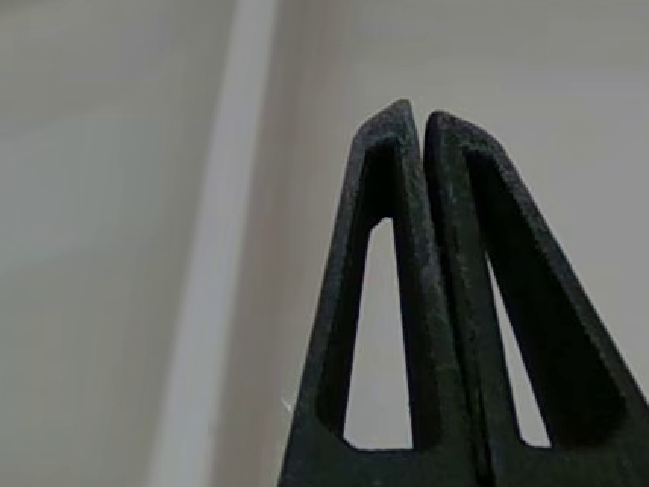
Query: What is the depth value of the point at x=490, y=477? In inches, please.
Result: 3.2 in
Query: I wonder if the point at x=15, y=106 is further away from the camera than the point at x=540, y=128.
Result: yep
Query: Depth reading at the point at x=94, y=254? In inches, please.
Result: 14.9 in
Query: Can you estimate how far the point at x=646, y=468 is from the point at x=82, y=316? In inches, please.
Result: 12.2 in
